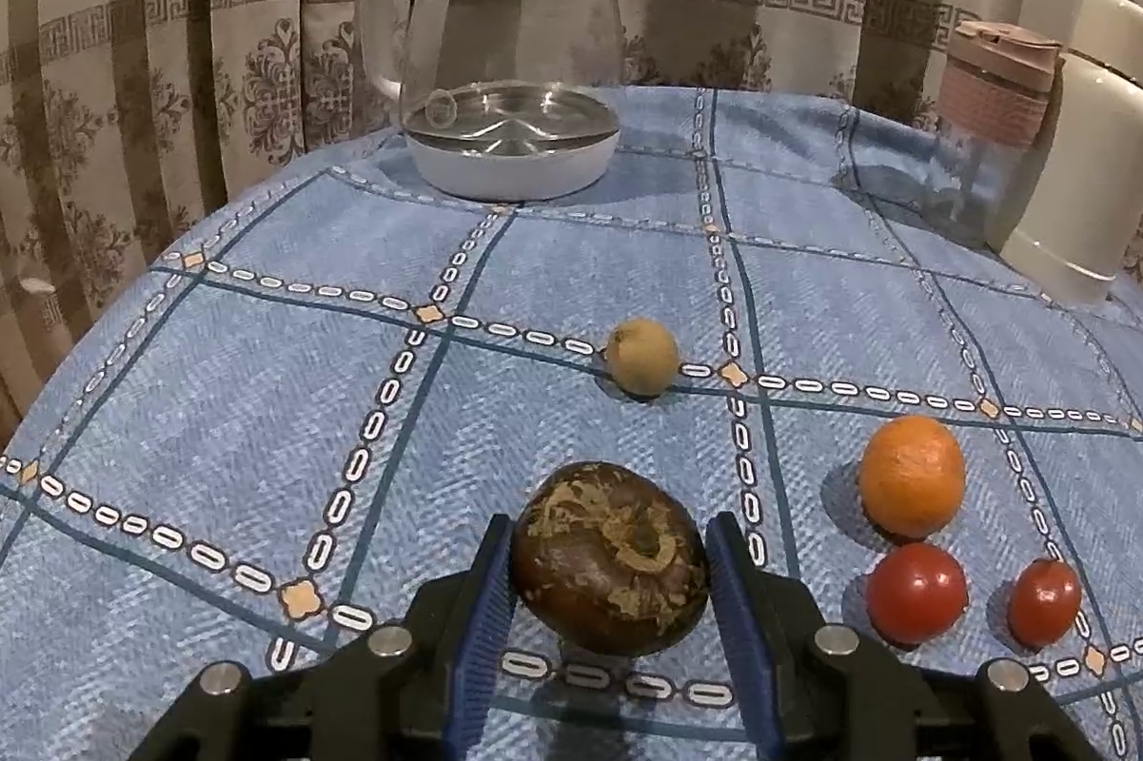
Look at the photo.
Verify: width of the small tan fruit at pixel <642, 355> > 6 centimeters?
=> No.
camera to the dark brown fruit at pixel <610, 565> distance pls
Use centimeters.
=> 11 centimeters.
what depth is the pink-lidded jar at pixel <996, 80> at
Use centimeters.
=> 30 centimeters.
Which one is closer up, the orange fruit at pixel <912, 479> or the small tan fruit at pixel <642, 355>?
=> The orange fruit.
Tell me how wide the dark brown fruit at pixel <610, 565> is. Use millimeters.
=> 41 millimeters.
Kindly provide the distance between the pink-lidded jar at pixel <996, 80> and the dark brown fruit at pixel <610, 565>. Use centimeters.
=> 41 centimeters.
